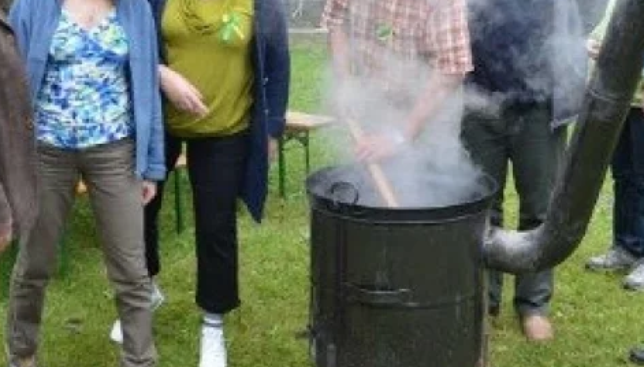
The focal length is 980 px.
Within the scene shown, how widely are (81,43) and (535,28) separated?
70.1 inches

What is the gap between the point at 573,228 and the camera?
10.4 feet

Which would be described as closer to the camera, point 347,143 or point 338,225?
point 338,225

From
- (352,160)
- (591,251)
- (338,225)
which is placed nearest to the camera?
(338,225)

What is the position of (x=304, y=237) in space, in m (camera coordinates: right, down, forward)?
(-0.10, 0.30, 5.56)

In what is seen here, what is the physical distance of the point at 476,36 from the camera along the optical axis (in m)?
3.97

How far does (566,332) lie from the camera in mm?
4315

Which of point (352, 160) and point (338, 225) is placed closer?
point (338, 225)

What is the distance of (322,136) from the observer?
24.7 feet

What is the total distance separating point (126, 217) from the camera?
3.40 meters

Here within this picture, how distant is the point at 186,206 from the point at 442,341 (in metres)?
3.20

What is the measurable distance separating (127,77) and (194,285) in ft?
5.99

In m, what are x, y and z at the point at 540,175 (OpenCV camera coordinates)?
(0.88, -0.03, 3.99)

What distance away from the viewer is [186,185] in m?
6.48

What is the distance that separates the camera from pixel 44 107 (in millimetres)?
3245

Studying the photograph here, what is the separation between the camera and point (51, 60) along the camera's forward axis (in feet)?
10.5

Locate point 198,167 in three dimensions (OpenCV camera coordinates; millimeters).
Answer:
(-465, -60, 3689)

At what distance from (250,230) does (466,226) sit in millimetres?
2621

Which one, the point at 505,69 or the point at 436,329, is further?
the point at 505,69

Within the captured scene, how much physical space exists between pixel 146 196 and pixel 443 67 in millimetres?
1176

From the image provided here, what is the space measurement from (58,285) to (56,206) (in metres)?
1.59

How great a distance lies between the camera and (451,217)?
10.3ft

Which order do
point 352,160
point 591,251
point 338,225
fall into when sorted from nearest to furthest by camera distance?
point 338,225, point 352,160, point 591,251
